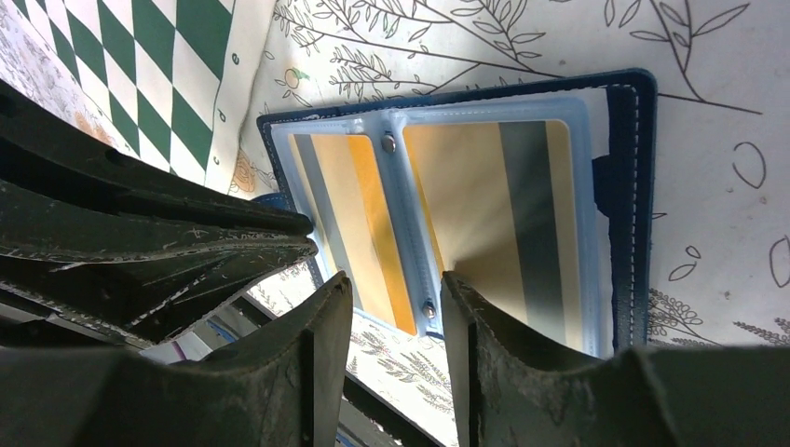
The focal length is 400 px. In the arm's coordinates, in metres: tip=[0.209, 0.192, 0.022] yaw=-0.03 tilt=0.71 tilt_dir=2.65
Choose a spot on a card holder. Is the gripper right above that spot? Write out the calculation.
Card holder: at (486, 183)
Spot straight below the gripper: (413, 263)
Error right in the picture ≈ 0.025 m
Error up in the picture ≈ 0.042 m
Picture right, in the arm's axes = (cos(yaw), sin(yaw)) = (cos(-0.03), sin(-0.03)) = (1.000, -0.030)
Picture up, in the arm's axes = (-sin(yaw), cos(yaw)) = (0.030, 1.000)
Move = error right * picture right + error up * picture up = 0.025 * (1.000, -0.030) + 0.042 * (0.030, 1.000) = (0.026, 0.041) m
New position = tip + move = (0.209, 0.192) + (0.026, 0.041) = (0.235, 0.233) m
Length of the move = sqrt(0.026^2 + 0.041^2) = 0.049 m
Lined up (within 0.02 m)? 0.049 >= 0.02, so no
